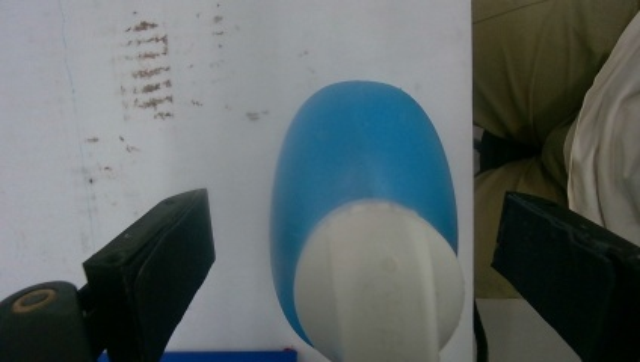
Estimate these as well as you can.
quick q: the surface at (225, 150) farther from cam than the surface at (583, 97)? Answer: no
Is the surface at (116, 79) nearer to the camera than the surface at (507, 187), or the other way round? Answer: the surface at (116, 79)
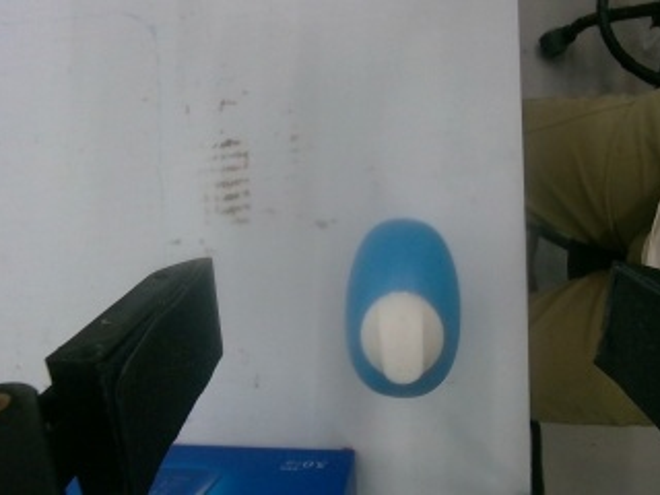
quick q: the surface at (126, 155) farther from cam than the surface at (638, 465)? Answer: no
Is the surface at (564, 438) nearer to the camera than the surface at (137, 333), or the other way round? Answer: the surface at (137, 333)
